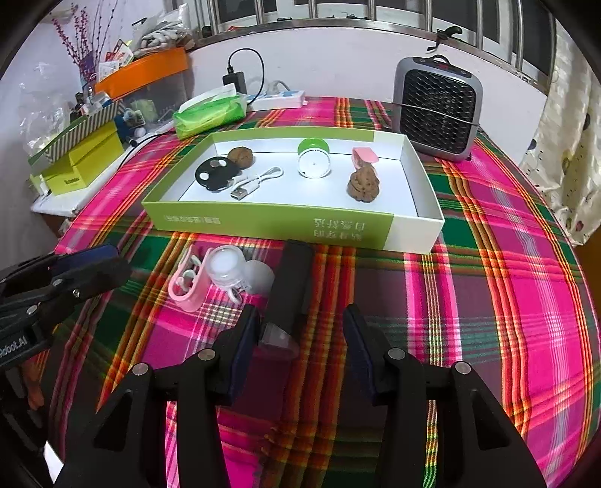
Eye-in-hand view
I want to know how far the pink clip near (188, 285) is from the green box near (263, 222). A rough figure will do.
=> About 7 centimetres
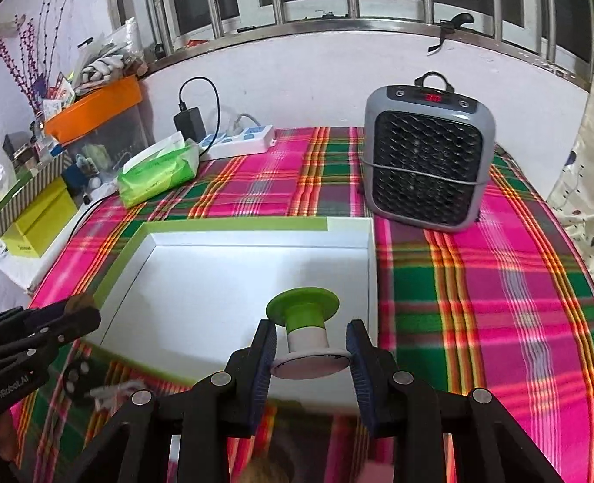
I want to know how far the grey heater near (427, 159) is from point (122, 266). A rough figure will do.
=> About 30 centimetres
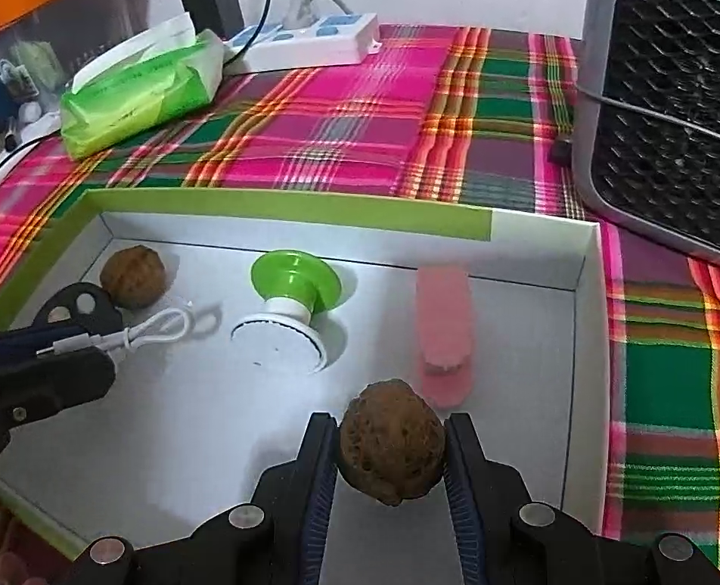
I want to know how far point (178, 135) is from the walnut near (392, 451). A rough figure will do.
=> About 29 centimetres
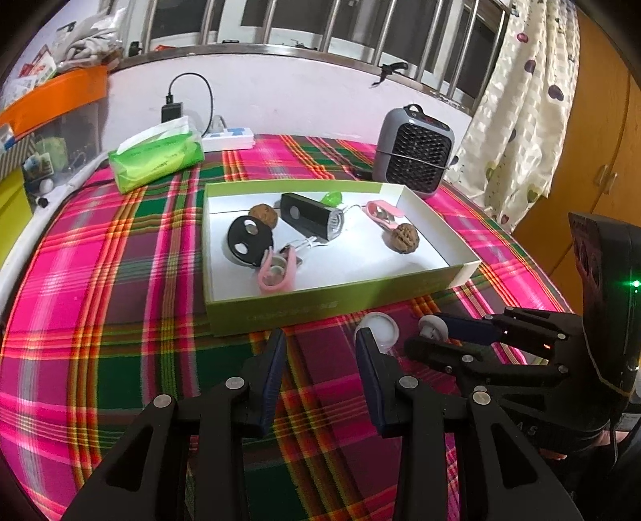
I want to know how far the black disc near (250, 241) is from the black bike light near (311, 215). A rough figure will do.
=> About 6 centimetres
